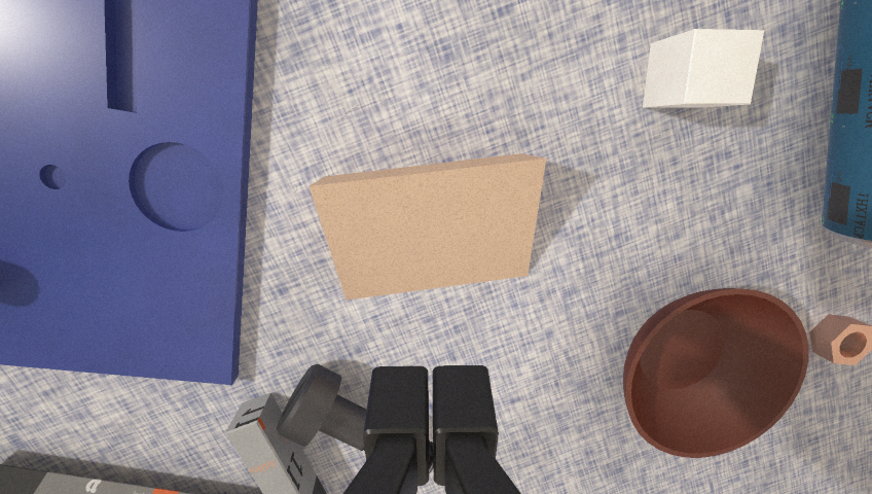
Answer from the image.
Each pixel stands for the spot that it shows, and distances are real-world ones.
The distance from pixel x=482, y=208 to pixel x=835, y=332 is 22.9 cm.
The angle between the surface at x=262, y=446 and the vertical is 89°.
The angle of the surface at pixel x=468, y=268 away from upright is 61°.
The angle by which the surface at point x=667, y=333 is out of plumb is 90°.
